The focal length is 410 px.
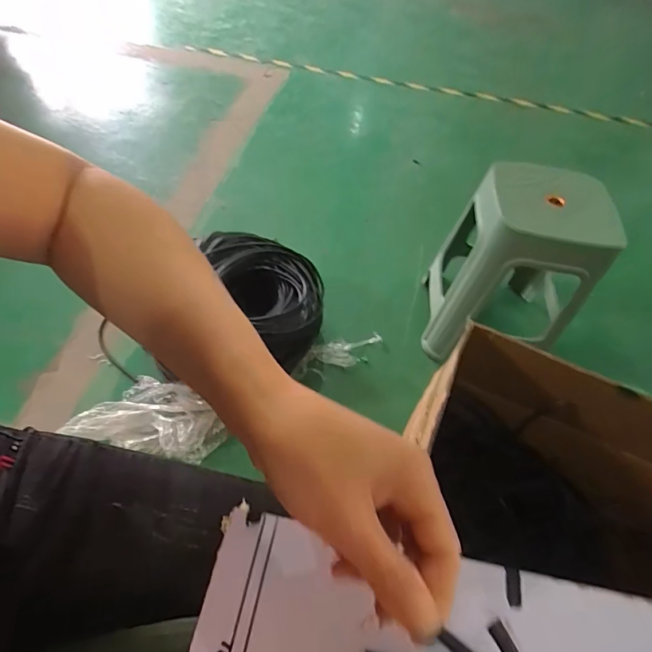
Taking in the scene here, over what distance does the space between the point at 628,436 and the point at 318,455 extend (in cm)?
73.5

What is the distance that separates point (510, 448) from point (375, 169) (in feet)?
3.992

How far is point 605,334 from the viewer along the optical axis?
1.165m

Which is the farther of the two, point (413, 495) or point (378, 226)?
point (378, 226)

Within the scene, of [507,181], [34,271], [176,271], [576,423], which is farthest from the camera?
[34,271]

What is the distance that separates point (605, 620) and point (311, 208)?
1.527 metres

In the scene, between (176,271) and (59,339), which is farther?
(59,339)

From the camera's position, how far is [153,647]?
50.5 centimetres

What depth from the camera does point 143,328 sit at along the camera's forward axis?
24.5 cm

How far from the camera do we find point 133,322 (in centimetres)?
25.0

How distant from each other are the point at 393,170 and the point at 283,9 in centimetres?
145.6

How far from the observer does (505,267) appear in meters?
0.910

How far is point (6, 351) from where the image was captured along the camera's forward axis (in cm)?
114.5

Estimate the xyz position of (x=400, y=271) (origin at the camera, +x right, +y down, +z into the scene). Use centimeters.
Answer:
(25.4, -18.4, 139.8)

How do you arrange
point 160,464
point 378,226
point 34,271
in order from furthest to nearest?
point 378,226, point 34,271, point 160,464

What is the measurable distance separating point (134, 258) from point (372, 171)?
5.106ft

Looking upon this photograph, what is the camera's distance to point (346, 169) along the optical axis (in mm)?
1682

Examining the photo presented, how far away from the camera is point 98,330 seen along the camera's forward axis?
3.824 ft

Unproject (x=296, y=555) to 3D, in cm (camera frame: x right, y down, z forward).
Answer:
(-1.9, 14.5, 26.0)

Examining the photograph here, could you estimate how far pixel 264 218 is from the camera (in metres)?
1.645

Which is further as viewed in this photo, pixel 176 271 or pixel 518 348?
pixel 518 348

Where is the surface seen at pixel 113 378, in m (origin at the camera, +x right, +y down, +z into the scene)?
(-0.578, 0.144, 1.117)

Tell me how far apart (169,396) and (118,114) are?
141.4 cm
